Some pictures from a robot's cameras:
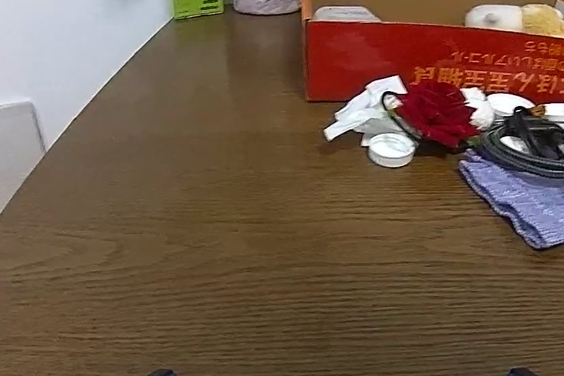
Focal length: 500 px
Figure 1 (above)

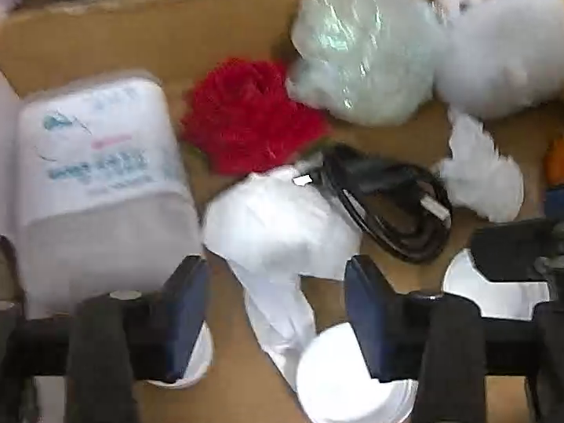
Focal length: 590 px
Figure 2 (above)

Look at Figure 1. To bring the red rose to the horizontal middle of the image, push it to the left.
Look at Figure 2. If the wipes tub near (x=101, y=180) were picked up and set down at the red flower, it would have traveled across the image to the right.
